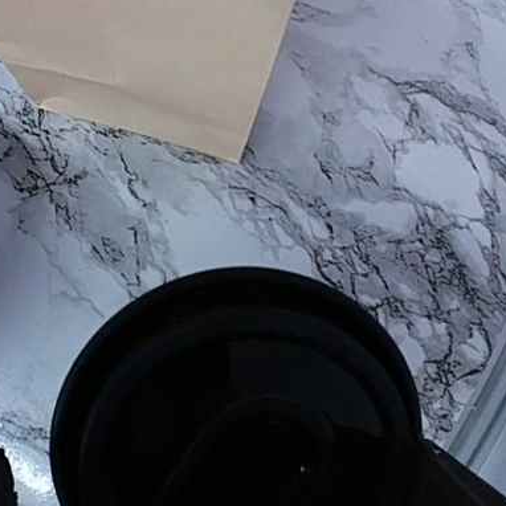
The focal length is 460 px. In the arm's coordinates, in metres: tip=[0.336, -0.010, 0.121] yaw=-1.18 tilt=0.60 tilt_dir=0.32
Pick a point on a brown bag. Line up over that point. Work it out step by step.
Brown bag: pixel (150, 33)
Where the gripper would land: (210, 479)
Error right in the image ≈ -0.015 m
Error up in the image ≈ 0.120 m
Image right, in the arm's axes = (cos(yaw), sin(yaw)) = (cos(-1.18), sin(-1.18)) = (0.381, -0.925)
Image up, in the arm's axes = (-sin(yaw), cos(yaw)) = (0.925, 0.381)
Move = error right * image right + error up * image up = -0.015 * (0.381, -0.925) + 0.120 * (0.925, 0.381) = (0.105, 0.060) m
Target = tip + move = (0.336, -0.010) + (0.105, 0.060) = (0.441, 0.050) m
Length of the move = sqrt(0.105^2 + 0.060^2) = 0.121 m
Lined up before moving (within 0.02 m)? 0.121 >= 0.02, so no
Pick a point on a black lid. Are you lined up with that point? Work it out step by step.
Black lid: pixel (237, 427)
Where the gripper would land: (210, 479)
Error right in the image ≈ 0.006 m
Error up in the image ≈ 0.013 m
Image right, in the arm's axes = (cos(yaw), sin(yaw)) = (cos(-1.18), sin(-1.18)) = (0.381, -0.925)
Image up, in the arm's axes = (-sin(yaw), cos(yaw)) = (0.925, 0.381)
Move = error right * image right + error up * image up = 0.006 * (0.381, -0.925) + 0.013 * (0.925, 0.381) = (0.014, -0.001) m
Target = tip + move = (0.336, -0.010) + (0.014, -0.001) = (0.350, -0.011) m
Length of the move = sqrt(0.014^2 + (-0.001)^2) = 0.014 m
Lined up (within 0.02 m)? 0.014 < 0.02, so yes
